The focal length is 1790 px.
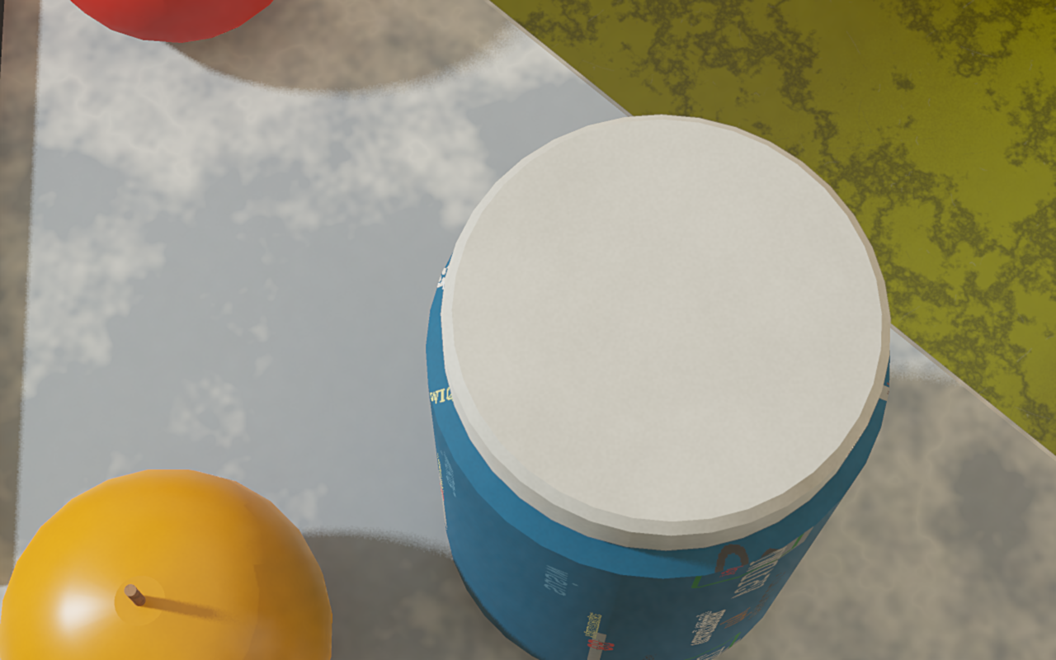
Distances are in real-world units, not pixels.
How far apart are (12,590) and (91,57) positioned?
17.1cm

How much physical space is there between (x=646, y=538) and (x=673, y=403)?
0.024 meters

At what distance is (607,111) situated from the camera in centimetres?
49.6

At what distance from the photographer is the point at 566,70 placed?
0.500 meters

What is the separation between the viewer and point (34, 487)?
45.6 centimetres

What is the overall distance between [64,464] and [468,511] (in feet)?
0.475

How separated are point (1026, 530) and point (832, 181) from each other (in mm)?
1011

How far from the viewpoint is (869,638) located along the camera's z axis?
0.445m

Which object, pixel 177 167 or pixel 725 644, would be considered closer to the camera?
pixel 725 644

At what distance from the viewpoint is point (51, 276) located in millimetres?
476

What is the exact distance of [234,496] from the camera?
40.1 cm

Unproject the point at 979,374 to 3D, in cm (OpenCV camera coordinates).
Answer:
(34.9, 3.5, 138.9)

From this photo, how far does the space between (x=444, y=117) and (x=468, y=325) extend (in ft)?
0.591

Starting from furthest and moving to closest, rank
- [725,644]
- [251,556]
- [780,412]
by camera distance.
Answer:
1. [725,644]
2. [251,556]
3. [780,412]

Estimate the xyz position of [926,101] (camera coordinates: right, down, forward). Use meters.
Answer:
(0.327, -0.187, 1.471)

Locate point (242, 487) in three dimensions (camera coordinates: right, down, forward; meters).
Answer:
(-0.065, 0.036, 0.412)

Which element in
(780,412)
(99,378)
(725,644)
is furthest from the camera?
(99,378)

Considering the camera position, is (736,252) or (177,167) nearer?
(736,252)

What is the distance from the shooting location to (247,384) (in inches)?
18.37

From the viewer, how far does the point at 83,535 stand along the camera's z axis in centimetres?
38.7

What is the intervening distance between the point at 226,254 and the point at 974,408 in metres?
0.201

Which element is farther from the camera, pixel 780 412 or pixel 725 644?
pixel 725 644

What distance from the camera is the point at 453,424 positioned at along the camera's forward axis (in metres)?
0.336
